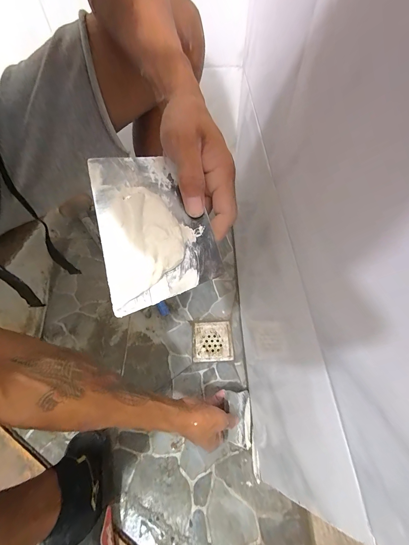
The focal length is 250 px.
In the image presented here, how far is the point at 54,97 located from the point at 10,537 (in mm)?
500

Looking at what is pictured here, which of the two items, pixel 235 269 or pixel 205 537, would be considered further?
pixel 235 269

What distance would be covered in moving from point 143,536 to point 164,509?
4.6 centimetres

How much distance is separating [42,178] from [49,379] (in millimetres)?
287

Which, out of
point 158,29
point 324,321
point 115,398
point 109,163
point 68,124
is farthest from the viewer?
point 68,124

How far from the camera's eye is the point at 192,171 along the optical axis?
0.667ft

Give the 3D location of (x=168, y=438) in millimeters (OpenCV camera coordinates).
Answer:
(-71, 329, 499)

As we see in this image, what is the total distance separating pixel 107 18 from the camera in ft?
0.90

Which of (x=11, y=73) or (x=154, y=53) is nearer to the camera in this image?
(x=154, y=53)

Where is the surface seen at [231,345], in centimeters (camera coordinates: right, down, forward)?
(6.6, 17.9, 61.5)

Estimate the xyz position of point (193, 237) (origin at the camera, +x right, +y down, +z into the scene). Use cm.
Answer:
(-1.0, -3.1, 21.7)

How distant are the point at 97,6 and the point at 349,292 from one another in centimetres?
38.8

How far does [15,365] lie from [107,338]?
37.2 cm

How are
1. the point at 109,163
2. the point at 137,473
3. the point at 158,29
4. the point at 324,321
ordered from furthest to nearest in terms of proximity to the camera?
the point at 137,473 → the point at 158,29 → the point at 109,163 → the point at 324,321

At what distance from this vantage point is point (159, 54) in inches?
9.76

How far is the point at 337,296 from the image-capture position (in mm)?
180

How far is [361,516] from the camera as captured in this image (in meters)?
0.15

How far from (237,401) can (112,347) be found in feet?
1.01

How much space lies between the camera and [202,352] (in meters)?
0.61

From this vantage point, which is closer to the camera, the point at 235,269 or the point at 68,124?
the point at 68,124

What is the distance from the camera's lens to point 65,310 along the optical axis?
2.098ft

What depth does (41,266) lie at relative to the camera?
2.150 feet

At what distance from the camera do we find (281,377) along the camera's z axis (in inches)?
12.04
